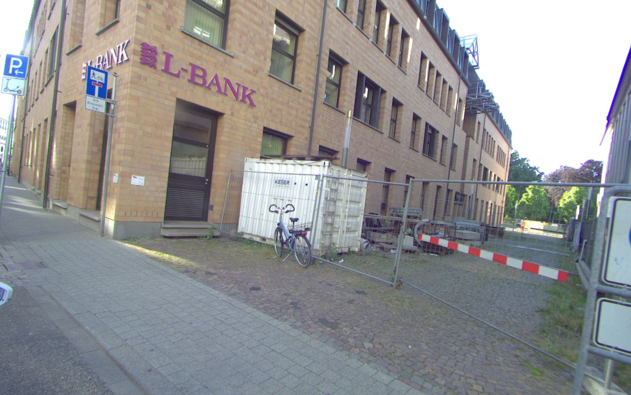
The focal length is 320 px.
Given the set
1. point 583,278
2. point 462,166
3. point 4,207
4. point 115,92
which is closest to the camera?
point 115,92

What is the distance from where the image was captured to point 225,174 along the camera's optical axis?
9.76 m

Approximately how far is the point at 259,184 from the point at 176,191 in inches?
89.7

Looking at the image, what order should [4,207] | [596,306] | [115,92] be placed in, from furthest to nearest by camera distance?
[4,207]
[115,92]
[596,306]

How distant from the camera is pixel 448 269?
8.79 meters

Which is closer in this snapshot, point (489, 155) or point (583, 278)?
point (583, 278)

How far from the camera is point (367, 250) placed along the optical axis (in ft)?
33.1

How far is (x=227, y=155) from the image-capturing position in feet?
32.0

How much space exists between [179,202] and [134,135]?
2.13 m

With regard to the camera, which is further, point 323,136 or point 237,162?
point 323,136

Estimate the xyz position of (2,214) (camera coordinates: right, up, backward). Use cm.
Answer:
(-948, -23, -976)

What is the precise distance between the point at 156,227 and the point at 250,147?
12.1ft

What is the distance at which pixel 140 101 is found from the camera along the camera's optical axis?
25.4 feet

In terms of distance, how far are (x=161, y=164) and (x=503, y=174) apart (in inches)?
2000

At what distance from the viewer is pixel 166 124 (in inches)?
325

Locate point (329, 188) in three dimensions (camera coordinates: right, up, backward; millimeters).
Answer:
(315, 444, -8148)

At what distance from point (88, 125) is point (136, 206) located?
11.0 ft

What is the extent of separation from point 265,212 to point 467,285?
5.37m

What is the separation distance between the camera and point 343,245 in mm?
9054

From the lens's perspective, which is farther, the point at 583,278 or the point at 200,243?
the point at 583,278

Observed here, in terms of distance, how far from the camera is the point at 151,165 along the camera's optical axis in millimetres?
8080

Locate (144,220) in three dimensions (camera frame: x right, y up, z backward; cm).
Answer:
(-428, -34, -807)

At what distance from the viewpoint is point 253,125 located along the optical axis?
408 inches
